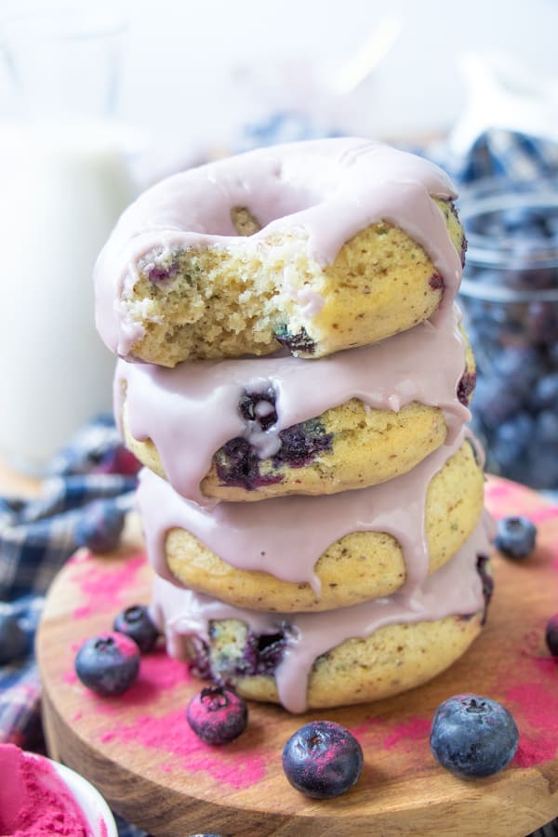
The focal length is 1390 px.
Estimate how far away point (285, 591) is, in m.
0.281
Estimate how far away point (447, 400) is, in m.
0.273
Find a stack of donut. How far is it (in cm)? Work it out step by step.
Location: (300, 418)
Edge pixels: (268, 148), (338, 701)
Size in pixels = sqrt((338 - 268)^2 + (701 - 148)^2) = 557 px
Real size: about 10.9 cm
Distance from the camera = focal length * real size / size in pixels = 1390 * 10.9 / 557 = 27.2 cm
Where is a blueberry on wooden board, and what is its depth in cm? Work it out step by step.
Location: (473, 736)
Edge pixels: (432, 724), (516, 749)
Size in pixels = sqrt((516 - 432)^2 + (749 - 724)^2) = 88 px
Real size: about 1.7 cm
Distance from the camera = focal length * real size / size in pixels = 1390 * 1.7 / 88 = 26.9 cm
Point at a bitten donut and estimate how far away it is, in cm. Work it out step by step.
Location: (279, 256)
Edge pixels: (98, 292), (458, 219)
Size in pixels = sqrt((458 - 98)^2 + (292 - 219)^2) = 367 px
Real size: about 6.8 cm
Distance from the camera = focal length * real size / size in pixels = 1390 * 6.8 / 367 = 25.8 cm
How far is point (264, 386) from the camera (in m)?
0.262
